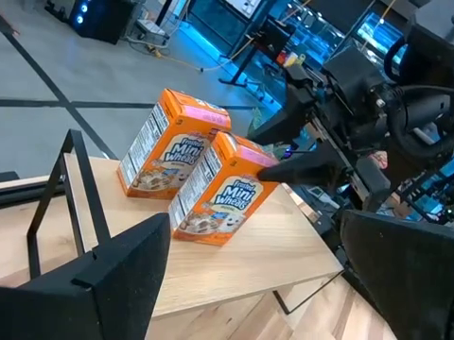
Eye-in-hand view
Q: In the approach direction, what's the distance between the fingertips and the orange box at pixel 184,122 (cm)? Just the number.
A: 19.5
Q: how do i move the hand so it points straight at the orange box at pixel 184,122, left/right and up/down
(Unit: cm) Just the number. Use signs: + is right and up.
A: [-5.1, 0.1]
